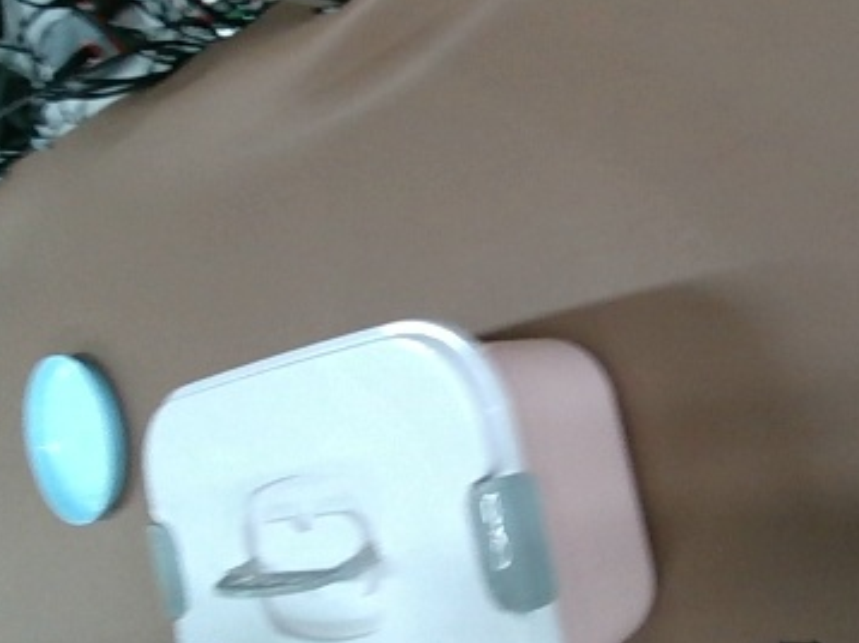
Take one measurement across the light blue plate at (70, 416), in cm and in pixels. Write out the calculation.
Physical size ~ 18.5 cm
Edges: (67, 357), (83, 524)
Apparent size = sqrt((83 - 67)**2 + (524 - 357)**2) = 168 px
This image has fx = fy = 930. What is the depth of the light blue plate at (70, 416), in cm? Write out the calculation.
Distance from the camera = focal length * physical size / apparent size = 930 * 18.5 / 168 = 102.4 cm
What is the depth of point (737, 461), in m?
0.54
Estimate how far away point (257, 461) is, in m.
0.56
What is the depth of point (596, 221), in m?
0.58
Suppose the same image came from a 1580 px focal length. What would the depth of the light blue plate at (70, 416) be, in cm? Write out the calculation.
Distance from the camera = focal length * physical size / apparent size = 1580 * 18.5 / 168 = 174.0 cm
